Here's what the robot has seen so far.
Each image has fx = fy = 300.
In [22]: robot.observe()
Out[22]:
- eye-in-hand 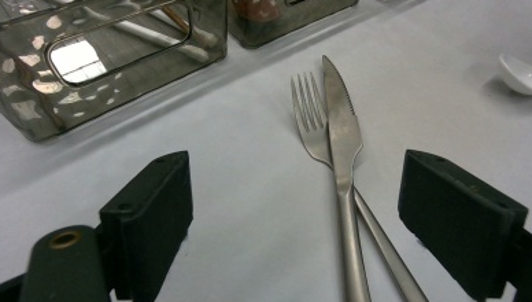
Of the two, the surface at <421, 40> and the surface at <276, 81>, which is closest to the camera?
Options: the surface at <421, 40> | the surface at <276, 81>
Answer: the surface at <276, 81>
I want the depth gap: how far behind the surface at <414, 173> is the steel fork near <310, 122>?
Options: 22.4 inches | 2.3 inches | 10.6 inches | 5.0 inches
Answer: 5.0 inches
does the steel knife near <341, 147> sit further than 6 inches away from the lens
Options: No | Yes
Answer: Yes
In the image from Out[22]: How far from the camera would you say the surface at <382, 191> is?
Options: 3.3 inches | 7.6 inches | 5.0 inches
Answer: 7.6 inches
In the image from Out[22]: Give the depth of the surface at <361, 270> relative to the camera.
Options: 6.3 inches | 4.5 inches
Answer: 6.3 inches
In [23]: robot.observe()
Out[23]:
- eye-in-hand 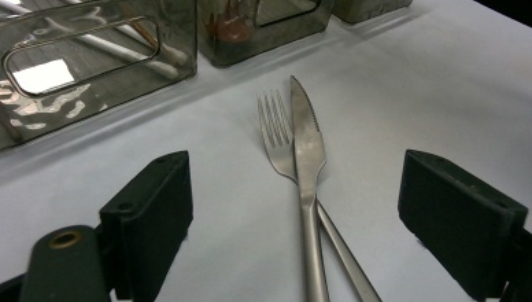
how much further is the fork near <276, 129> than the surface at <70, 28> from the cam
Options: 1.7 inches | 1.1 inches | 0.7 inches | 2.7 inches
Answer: 2.7 inches
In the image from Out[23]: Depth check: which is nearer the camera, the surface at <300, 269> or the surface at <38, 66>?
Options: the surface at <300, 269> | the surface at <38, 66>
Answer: the surface at <300, 269>
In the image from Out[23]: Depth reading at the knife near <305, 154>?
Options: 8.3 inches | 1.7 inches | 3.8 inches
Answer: 8.3 inches
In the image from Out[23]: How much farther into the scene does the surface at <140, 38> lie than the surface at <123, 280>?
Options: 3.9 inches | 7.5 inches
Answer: 7.5 inches
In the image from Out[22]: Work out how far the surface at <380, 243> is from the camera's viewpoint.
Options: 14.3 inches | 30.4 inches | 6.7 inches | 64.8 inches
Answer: 6.7 inches
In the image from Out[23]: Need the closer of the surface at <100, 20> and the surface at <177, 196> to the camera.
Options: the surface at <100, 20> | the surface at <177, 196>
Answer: the surface at <177, 196>
